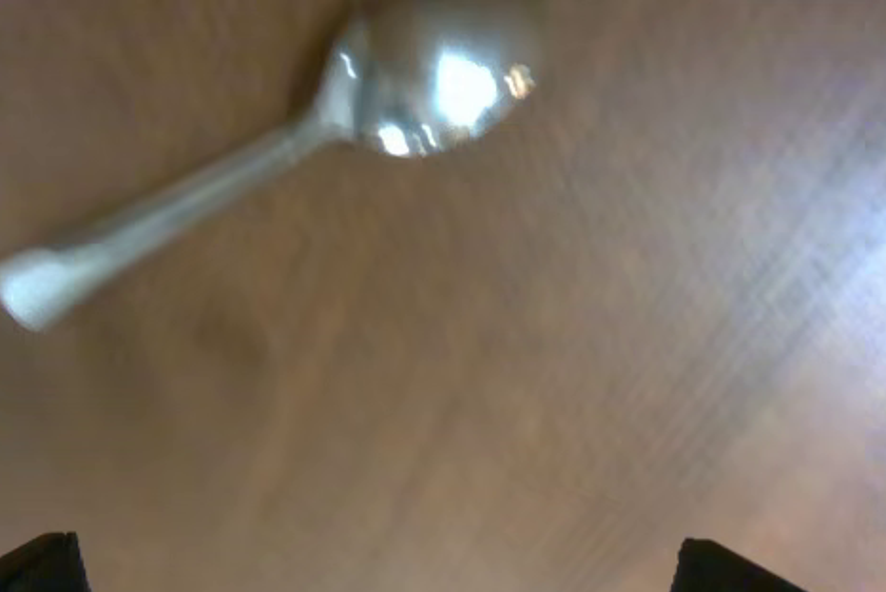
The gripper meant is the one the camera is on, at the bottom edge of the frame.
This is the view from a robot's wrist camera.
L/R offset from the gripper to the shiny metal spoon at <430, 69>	1.6cm to the right
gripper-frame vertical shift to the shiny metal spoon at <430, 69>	6.8cm up
